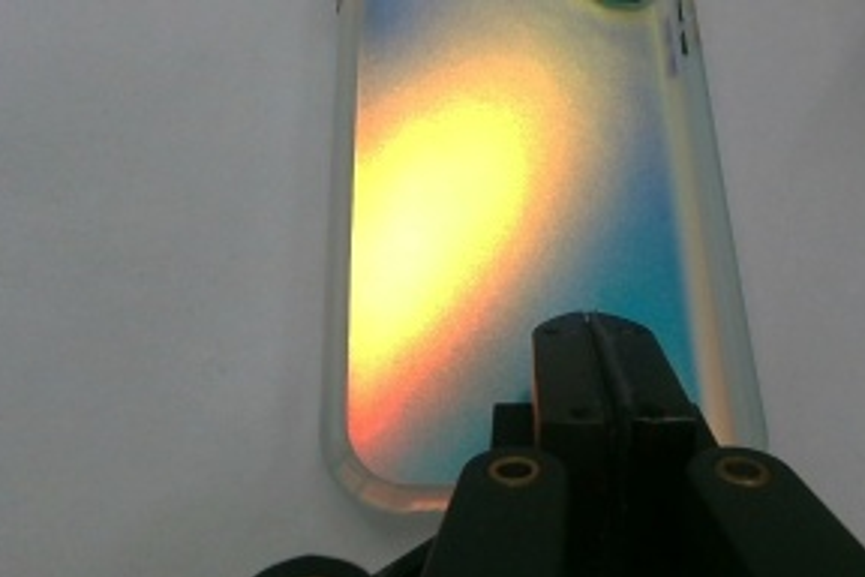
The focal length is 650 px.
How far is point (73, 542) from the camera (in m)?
0.090
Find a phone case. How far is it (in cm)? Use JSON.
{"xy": [530, 208], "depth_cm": 12.7}
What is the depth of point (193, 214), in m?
0.109
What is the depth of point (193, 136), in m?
0.114
